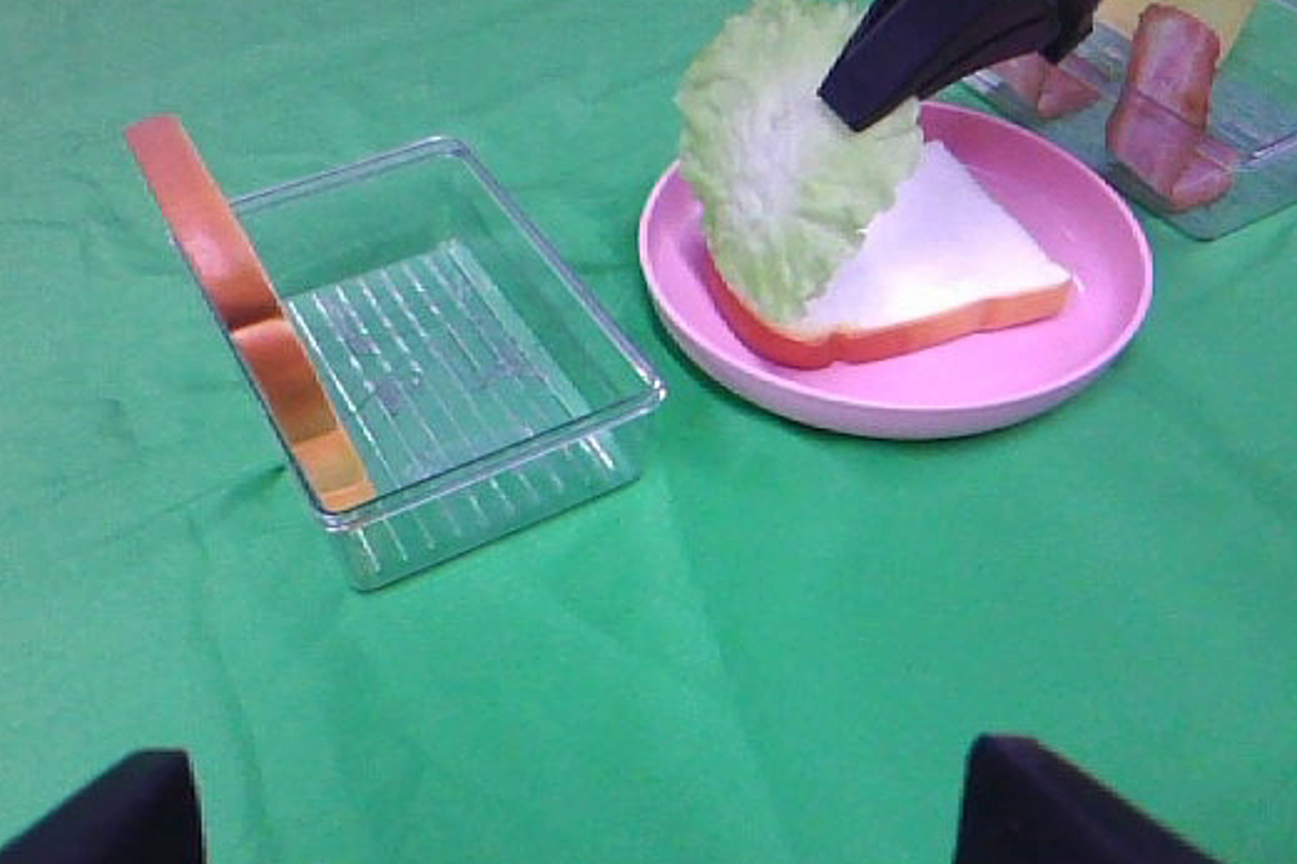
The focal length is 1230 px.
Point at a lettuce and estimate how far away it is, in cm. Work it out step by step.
Location: (792, 185)
Edges: (693, 59), (873, 217)
Apparent span = √((873 - 693)² + (217 - 59)²) = 240 px
Actual span ≈ 9.0 cm
Distance = focal length · actual span / apparent span = 1230 · 9.0 / 240 = 46.1 cm
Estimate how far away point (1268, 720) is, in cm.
40.1
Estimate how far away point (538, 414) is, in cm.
49.8
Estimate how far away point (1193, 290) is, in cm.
53.9
